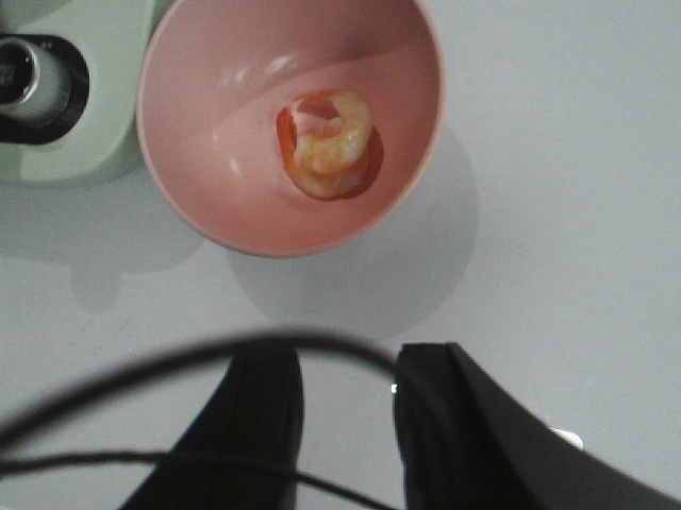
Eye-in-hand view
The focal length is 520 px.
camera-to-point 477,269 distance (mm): 262
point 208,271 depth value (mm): 289
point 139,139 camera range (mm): 233
